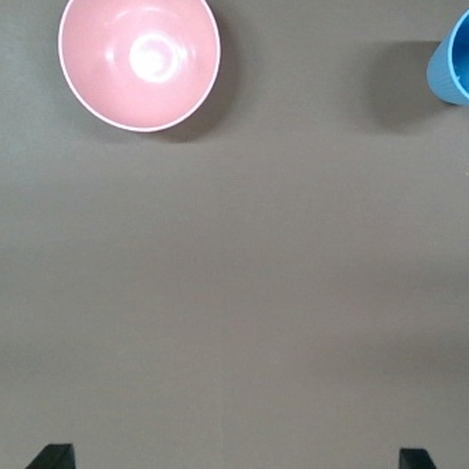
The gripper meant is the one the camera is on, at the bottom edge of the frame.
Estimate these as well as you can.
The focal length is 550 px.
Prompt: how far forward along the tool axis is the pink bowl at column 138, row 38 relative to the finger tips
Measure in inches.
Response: Approximately 14.2 inches

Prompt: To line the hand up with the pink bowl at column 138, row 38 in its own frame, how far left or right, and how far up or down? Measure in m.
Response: Left: 0.113 meters, up: 0.220 meters

